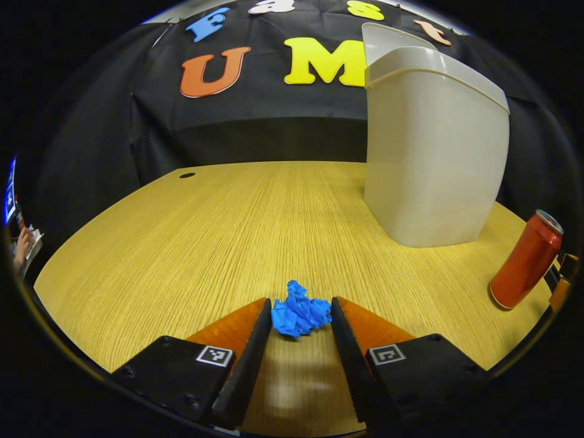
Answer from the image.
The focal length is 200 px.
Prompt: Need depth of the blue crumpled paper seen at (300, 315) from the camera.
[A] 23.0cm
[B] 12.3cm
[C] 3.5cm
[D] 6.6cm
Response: B

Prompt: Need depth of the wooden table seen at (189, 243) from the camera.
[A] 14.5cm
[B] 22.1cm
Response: B

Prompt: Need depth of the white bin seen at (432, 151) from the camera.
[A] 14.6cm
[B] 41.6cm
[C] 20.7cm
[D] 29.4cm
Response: A

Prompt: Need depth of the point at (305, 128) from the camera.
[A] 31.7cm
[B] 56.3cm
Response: B

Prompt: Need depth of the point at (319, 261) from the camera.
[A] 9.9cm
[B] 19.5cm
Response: B

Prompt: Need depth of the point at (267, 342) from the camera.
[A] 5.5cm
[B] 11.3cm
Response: B

